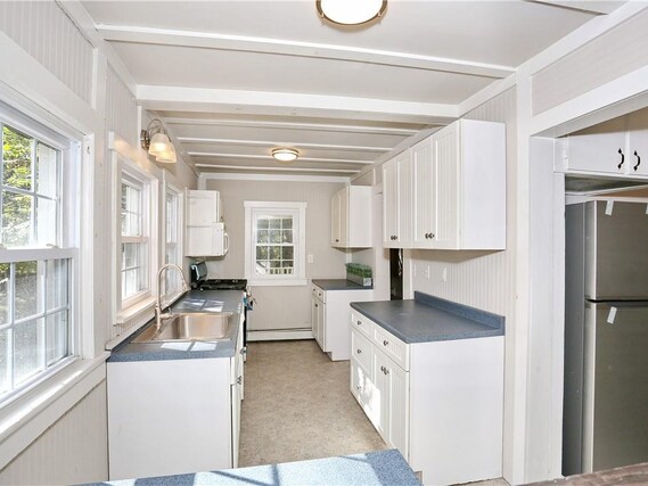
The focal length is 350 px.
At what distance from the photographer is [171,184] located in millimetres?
3201

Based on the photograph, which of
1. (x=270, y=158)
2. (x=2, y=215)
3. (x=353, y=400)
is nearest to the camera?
(x=2, y=215)

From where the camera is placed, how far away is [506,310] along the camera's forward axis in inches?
83.5

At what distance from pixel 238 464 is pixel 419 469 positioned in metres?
1.14

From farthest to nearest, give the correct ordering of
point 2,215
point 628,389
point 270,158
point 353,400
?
1. point 270,158
2. point 353,400
3. point 628,389
4. point 2,215

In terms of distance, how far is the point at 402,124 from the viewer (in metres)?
3.00

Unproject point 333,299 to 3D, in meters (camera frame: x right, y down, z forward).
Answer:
(0.11, 0.71, 4.30)

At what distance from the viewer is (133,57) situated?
1931 mm

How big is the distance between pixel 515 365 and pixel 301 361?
8.93 ft

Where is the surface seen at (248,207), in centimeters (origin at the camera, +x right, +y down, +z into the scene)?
(-109, -52, 506)

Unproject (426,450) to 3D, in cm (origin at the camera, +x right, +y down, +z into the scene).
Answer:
(61, 124, 206)

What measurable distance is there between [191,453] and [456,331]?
164 cm

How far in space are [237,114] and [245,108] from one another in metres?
0.38

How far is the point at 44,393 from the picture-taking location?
1.27 m

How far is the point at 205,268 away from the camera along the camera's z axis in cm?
476

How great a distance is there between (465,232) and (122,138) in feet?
6.87

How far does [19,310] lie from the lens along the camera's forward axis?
4.15 feet

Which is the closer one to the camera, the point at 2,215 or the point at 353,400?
the point at 2,215

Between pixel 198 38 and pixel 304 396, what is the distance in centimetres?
296

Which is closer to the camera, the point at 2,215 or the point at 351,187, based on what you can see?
the point at 2,215

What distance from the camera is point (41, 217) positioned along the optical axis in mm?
1397

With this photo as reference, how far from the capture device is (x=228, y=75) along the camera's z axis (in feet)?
6.98

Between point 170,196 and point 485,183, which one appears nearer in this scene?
point 485,183
